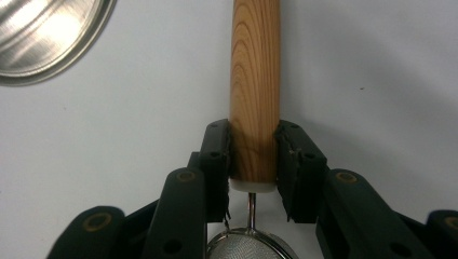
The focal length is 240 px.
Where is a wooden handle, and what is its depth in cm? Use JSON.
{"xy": [255, 64], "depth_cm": 9.0}
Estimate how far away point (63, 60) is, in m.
0.134
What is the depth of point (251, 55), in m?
0.090
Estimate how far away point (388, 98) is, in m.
0.106
